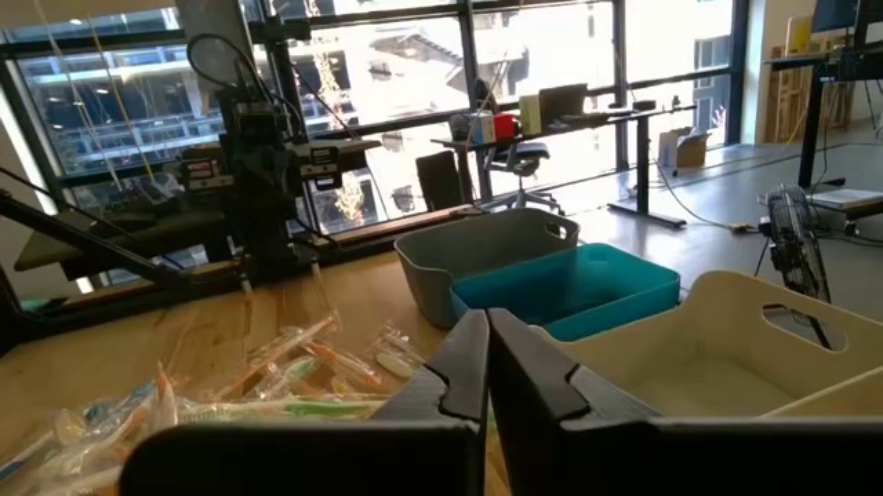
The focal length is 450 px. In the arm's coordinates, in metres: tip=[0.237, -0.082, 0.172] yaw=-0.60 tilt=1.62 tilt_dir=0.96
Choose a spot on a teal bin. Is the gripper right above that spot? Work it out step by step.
Teal bin: pixel (584, 290)
Going straight down, the gripper lands: below the image
Offset right in the image ≈ 0.113 m
Offset up in the image ≈ 0.359 m
Image right, in the arm's axes = (cos(yaw), sin(yaw)) = (cos(-0.60), sin(-0.60)) = (0.825, -0.565)
Image up, in the arm's axes = (-sin(yaw), cos(yaw)) = (0.565, 0.825)
Move = offset right · image right + offset up · image up = 0.113 · (0.825, -0.565) + 0.359 · (0.565, 0.825) = (0.296, 0.232) m
Goal = tip + move = (0.237, -0.082) + (0.296, 0.232) = (0.533, 0.150) m
Distance to move = √(0.296² + 0.232²) = 0.376 m
Lined up (within 0.02 m)? 0.376 ≥ 0.02, so no
